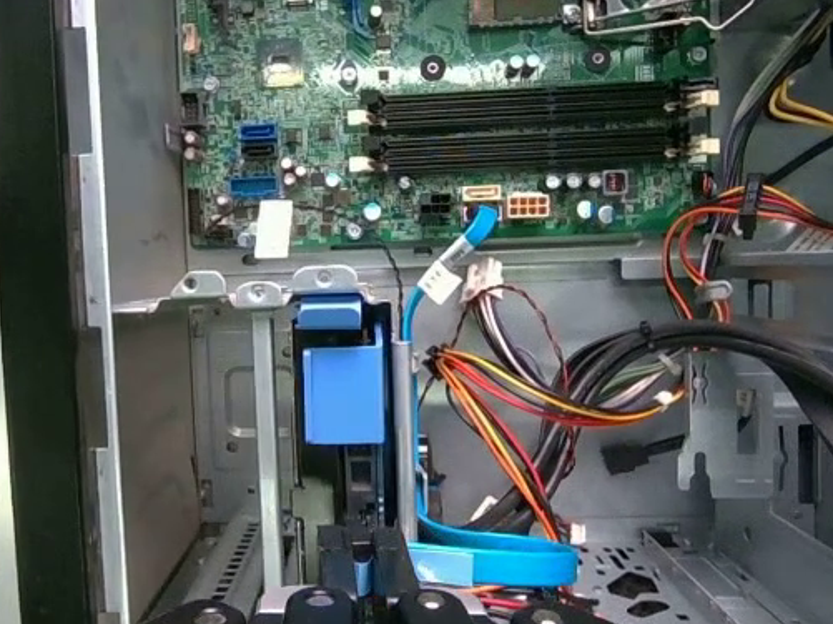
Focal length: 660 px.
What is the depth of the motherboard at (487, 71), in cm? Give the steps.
True size ≈ 24.2 cm
Edges: (180, 71), (710, 71)
Size in the image = 710 − 180 = 530 px
Depth = focal length × true size / size in the image = 660 × 24.2 / 530 = 30.1 cm
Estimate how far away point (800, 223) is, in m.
0.256
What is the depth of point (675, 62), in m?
0.293
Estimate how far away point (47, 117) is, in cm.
16.2
